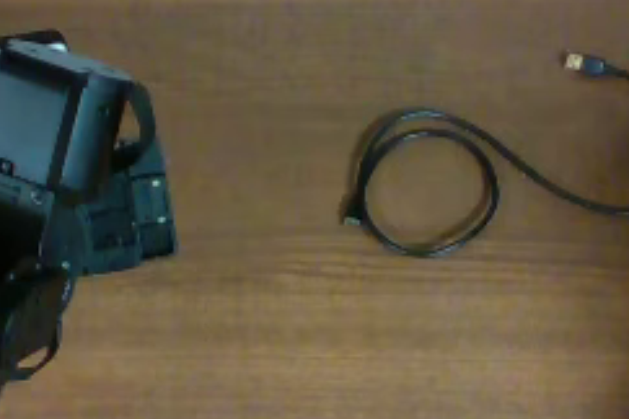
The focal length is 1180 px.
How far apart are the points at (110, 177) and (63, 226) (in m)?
0.108
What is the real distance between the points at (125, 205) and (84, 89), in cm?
13.1
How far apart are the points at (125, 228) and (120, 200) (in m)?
0.016
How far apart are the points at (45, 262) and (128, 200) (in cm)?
13.4
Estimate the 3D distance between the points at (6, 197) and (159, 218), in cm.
16.1
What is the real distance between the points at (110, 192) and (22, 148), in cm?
13.4
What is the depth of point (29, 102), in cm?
48.7
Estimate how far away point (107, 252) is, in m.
0.630
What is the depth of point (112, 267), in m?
0.632
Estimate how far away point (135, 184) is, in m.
0.643
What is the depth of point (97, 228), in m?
0.626
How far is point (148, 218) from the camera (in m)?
0.648
